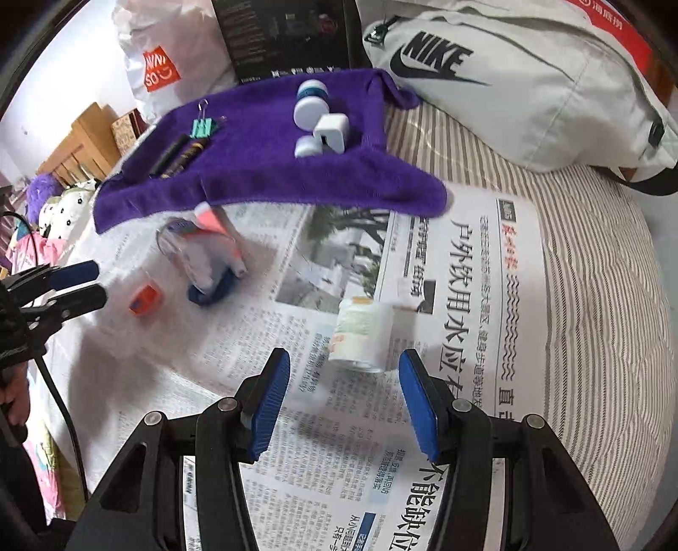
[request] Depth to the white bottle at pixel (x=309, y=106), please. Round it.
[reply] Roughly 8 inches from the viewpoint.
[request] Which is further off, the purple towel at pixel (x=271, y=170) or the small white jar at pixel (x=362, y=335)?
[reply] It would be the purple towel.
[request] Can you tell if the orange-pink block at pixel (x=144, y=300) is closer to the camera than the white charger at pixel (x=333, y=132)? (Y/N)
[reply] Y.
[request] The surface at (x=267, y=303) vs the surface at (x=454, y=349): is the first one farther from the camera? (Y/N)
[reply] Y.
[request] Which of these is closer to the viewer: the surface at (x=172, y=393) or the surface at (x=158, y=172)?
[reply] That would be the surface at (x=172, y=393).
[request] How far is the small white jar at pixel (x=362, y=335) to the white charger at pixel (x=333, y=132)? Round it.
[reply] roughly 7 inches
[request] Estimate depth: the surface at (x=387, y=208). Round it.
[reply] Its depth is about 7 inches.
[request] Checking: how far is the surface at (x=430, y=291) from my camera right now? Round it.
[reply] The surface at (x=430, y=291) sits about 6 inches away.
